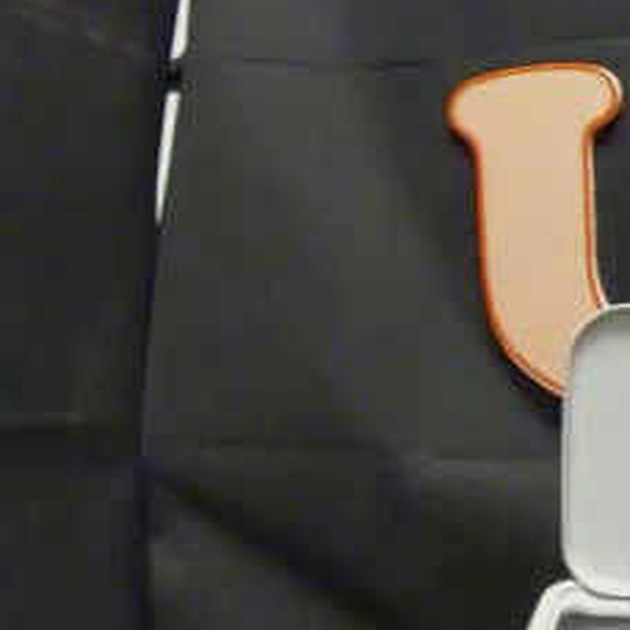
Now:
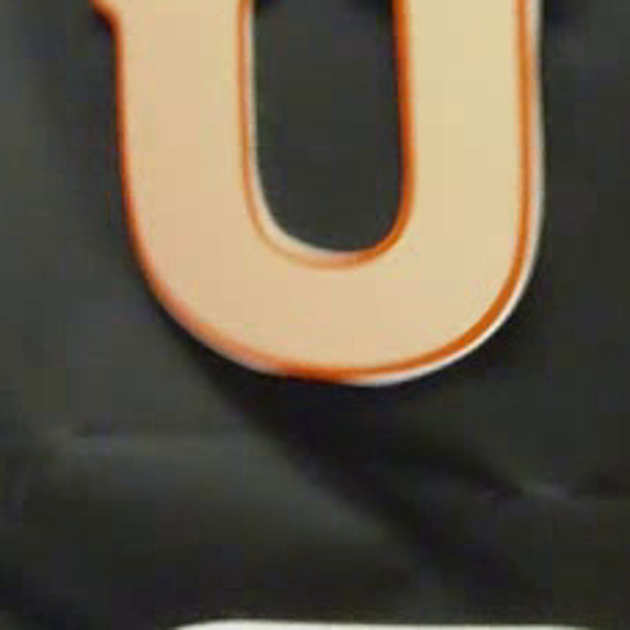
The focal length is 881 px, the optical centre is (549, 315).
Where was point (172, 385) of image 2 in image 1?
[517, 424]
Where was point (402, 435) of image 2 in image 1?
out of view
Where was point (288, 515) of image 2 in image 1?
hidden
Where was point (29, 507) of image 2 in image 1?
[370, 526]
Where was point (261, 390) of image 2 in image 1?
hidden
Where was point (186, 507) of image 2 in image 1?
[520, 521]
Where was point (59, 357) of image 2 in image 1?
[413, 405]
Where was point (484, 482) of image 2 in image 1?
out of view
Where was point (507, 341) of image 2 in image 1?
out of view
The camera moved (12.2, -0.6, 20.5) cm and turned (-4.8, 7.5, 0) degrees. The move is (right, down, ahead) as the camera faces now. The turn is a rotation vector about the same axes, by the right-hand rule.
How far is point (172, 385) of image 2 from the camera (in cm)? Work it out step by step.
Same point in image 1: (517, 424)
Lens distortion: too large to triangulate
Estimated depth ≈ 53.3 cm
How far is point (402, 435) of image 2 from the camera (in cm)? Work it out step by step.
Same point in image 1: out of view, so can't triangulate
Estimated depth ≈ 49.9 cm
